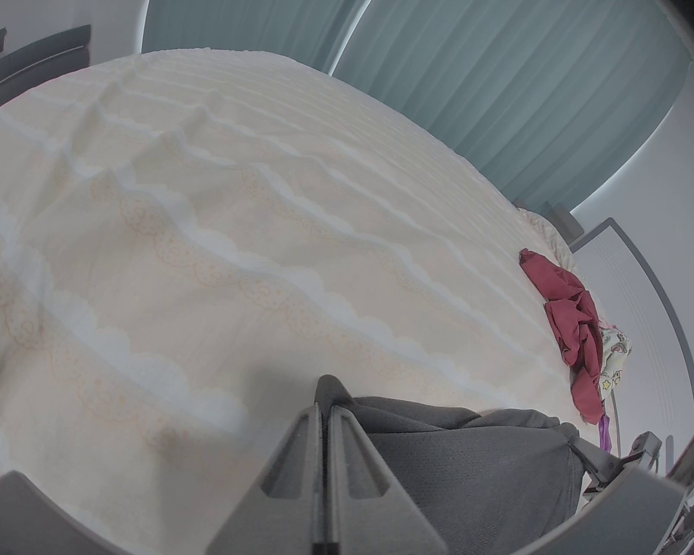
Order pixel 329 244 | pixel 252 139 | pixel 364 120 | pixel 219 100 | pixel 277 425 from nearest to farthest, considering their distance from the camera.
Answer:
1. pixel 277 425
2. pixel 329 244
3. pixel 252 139
4. pixel 219 100
5. pixel 364 120

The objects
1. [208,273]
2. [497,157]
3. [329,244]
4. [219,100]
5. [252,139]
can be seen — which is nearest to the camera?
[208,273]

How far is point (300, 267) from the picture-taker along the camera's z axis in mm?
130

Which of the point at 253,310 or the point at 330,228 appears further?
the point at 330,228

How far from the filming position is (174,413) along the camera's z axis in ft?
0.20

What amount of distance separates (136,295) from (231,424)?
0.07m

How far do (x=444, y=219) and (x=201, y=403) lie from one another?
13.00 inches

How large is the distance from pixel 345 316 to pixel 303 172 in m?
0.14

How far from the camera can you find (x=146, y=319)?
0.239 ft

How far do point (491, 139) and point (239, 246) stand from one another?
1569mm

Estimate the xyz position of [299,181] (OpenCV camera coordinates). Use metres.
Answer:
(-0.040, -0.083, 0.182)

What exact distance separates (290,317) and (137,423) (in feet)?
0.27

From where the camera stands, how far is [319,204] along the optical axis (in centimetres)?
17.6

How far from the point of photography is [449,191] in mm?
416

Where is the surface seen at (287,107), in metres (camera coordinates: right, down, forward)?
(-0.085, -0.268, 0.296)

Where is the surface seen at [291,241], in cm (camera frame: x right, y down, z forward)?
(-3.5, -2.3, 13.9)

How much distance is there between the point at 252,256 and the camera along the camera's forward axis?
0.12 m

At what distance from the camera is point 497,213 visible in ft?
1.93

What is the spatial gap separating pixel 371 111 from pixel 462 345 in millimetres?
661

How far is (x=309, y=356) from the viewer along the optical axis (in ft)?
0.34

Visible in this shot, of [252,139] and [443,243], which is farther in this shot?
[443,243]

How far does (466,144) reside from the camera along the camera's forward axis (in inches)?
45.83

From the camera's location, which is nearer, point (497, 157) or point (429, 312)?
point (429, 312)
